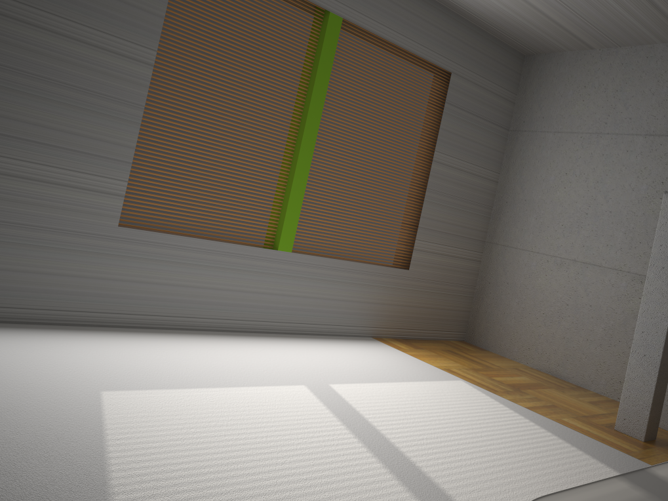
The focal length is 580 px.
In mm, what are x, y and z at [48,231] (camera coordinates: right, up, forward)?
(-1727, 114, 3506)

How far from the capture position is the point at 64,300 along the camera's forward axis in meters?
3.65

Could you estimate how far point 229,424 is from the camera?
108 inches

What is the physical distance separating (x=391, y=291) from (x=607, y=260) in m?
1.95

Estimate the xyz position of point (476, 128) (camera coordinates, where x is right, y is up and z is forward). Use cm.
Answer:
(145, 124, 580)

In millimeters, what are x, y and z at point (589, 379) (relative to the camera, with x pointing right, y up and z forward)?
(2263, -1134, 5236)

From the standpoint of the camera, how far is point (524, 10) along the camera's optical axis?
4947 millimetres

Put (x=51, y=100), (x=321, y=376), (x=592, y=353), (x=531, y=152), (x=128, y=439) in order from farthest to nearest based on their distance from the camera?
(x=531, y=152)
(x=592, y=353)
(x=321, y=376)
(x=51, y=100)
(x=128, y=439)

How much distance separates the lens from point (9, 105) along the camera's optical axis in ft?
10.6

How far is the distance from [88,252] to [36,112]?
0.91 m

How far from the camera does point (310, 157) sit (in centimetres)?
460

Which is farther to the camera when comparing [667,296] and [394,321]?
[394,321]

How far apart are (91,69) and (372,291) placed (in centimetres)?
299

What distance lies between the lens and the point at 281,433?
2778 mm

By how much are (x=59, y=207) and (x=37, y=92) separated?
27.1 inches

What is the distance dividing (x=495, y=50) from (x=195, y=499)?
16.9 feet

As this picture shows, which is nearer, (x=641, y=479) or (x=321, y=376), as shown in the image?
(x=641, y=479)

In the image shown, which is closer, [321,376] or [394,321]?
[321,376]

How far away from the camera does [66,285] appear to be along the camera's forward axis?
3.64m

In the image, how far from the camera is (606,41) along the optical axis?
17.2ft

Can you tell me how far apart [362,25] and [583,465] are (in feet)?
11.6

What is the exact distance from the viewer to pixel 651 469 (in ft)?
5.79

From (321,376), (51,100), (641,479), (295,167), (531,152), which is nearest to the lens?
(641,479)
